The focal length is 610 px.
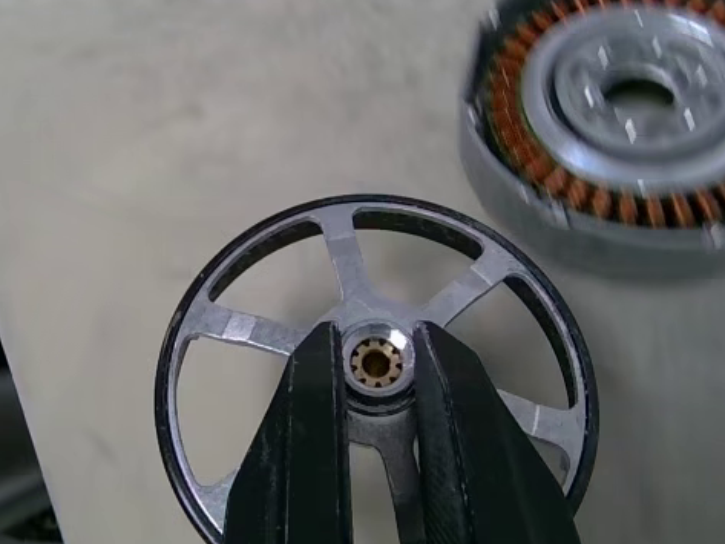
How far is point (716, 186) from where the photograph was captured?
0.140m

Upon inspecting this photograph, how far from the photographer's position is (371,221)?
0.113 m

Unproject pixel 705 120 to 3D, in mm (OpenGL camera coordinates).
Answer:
(81, 36, -147)

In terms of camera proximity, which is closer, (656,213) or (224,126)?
(656,213)

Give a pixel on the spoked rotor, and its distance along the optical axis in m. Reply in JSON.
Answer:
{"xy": [374, 374], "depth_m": 0.095}

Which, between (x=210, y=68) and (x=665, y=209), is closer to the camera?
(x=665, y=209)

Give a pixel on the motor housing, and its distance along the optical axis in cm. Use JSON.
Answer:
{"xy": [636, 108], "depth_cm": 15.4}

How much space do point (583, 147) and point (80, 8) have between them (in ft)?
0.615

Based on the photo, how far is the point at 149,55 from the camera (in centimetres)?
19.9

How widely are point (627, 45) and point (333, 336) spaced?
0.393ft

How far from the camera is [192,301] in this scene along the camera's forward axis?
102mm

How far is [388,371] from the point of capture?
0.312ft

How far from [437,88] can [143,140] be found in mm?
92

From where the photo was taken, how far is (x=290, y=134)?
0.580ft

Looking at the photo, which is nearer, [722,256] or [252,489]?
[252,489]

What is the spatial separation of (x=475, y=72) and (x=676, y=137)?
5.4cm

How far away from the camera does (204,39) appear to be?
0.651 ft

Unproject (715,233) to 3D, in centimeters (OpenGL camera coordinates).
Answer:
(7.7, 0.9, -13.7)

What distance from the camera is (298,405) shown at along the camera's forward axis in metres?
0.076
